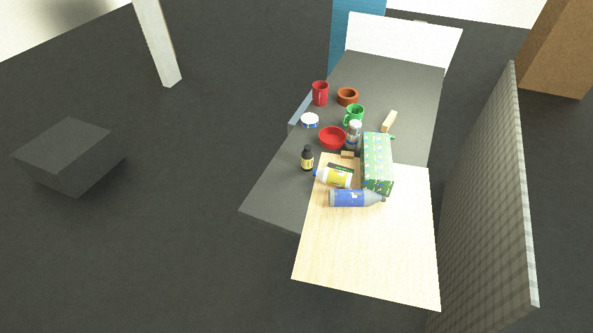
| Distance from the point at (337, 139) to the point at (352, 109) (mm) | 172 |
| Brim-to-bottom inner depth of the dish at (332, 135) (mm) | 37 |
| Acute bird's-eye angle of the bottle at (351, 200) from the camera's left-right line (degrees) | 0 |
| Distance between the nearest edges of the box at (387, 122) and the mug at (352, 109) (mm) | 92 |
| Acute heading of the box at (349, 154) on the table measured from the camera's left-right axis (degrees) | 9 |
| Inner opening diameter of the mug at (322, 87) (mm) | 74 |
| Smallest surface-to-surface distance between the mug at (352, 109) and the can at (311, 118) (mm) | 113 |
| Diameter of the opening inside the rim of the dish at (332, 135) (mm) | 112 |
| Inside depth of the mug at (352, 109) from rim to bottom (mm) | 92 |
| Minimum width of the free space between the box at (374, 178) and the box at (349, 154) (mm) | 28 |
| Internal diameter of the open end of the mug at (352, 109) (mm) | 74 |
